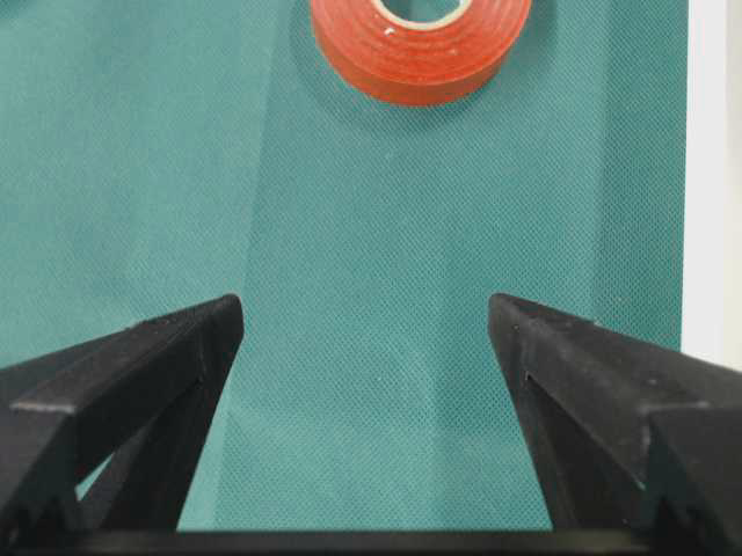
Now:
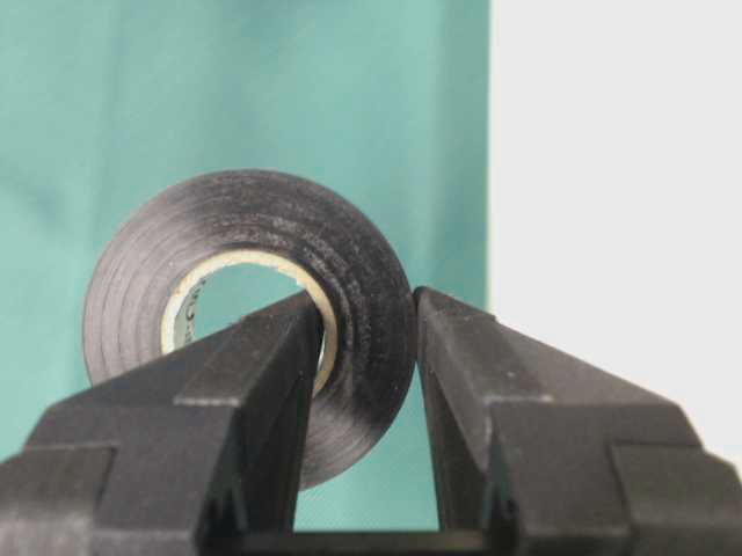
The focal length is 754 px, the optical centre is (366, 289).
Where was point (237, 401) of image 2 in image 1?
on the gripper
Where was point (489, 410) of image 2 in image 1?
on the gripper
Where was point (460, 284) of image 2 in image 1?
hidden
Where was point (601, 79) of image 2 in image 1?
out of view
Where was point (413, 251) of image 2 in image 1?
hidden
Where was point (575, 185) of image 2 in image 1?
out of view
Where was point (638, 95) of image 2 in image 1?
out of view
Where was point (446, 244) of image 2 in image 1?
hidden
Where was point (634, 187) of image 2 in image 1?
out of view
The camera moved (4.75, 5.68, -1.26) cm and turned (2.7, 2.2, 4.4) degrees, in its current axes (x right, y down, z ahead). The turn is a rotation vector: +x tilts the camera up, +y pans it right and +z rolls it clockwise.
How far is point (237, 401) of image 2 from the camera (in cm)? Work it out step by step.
Match in image 1: it moves with the camera, so can't triangulate
Depth ≈ 9.2 cm
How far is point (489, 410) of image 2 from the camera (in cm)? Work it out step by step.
Match in image 1: it moves with the camera, so can't triangulate
Depth ≈ 9.2 cm
